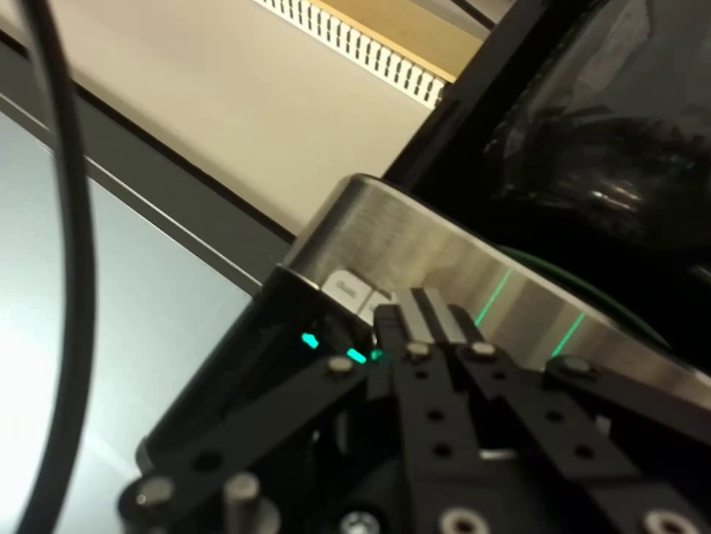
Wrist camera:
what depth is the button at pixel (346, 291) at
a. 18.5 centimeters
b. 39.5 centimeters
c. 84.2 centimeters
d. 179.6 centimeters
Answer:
a
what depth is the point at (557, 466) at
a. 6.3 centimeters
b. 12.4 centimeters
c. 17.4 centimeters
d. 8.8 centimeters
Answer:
d
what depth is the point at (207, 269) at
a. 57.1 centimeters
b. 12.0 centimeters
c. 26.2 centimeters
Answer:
a
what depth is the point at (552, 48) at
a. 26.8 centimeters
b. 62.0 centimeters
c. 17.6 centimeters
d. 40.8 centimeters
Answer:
a
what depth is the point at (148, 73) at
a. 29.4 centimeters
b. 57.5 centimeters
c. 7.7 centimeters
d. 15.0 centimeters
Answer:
b
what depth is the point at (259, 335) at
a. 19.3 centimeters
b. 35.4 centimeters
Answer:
a
